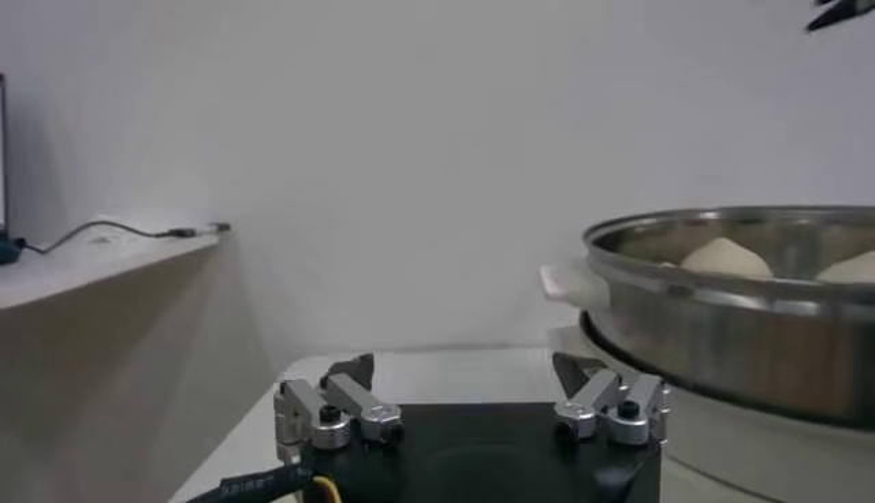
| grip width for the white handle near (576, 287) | 4.5 centimeters |
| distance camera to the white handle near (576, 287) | 32.4 centimeters |
